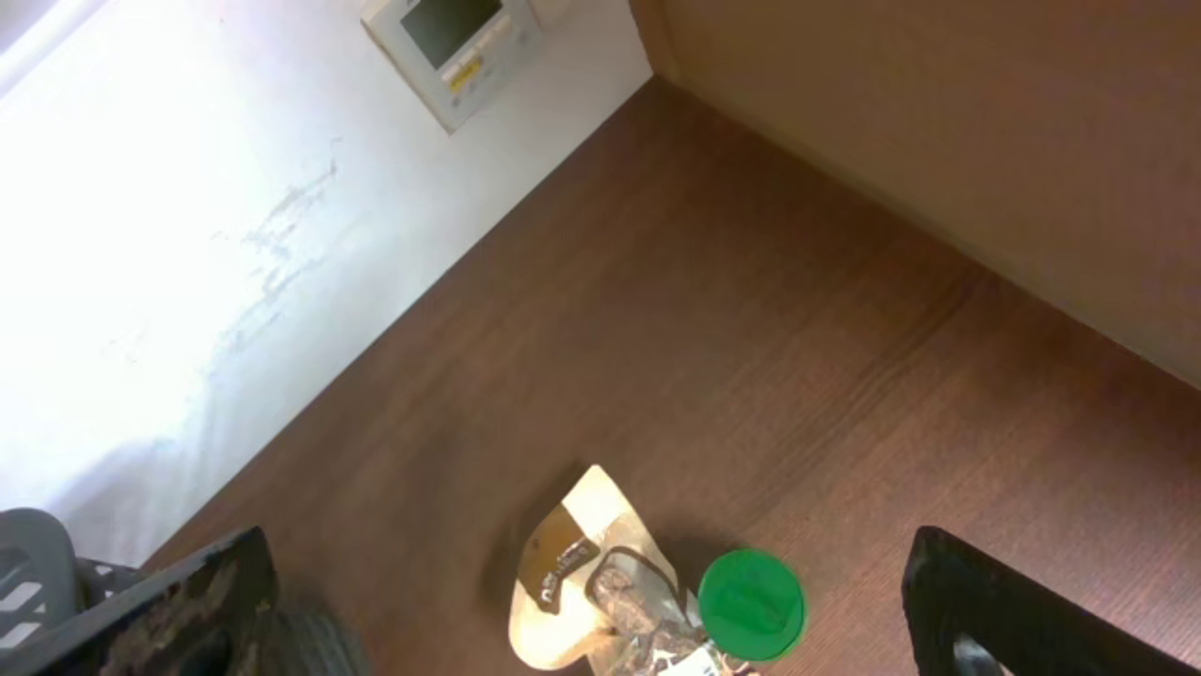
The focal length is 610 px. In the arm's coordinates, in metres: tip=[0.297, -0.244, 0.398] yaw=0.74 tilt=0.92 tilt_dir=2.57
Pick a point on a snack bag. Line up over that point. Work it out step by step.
Snack bag: at (607, 611)
Spot straight below the gripper: (765, 609)
Error right in the picture: about -0.117 m
Error up in the picture: about 0.001 m
Picture right, in the arm's axes = (cos(yaw), sin(yaw)) = (cos(0.74), sin(0.74)) = (0.738, 0.674)
Picture up, in the arm's axes = (-sin(yaw), cos(yaw)) = (-0.674, 0.738)
Move = error right * picture right + error up * picture up = -0.117 * (0.738, 0.674) + 0.001 * (-0.674, 0.738) = (-0.087, -0.078) m
Target = tip + move = (0.297, -0.244) + (-0.087, -0.078) = (0.210, -0.322) m
Length of the move = sqrt((-0.087)^2 + (-0.078)^2) = 0.117 m
Already lined up (within 0.02 m)? 0.117 >= 0.02, so no
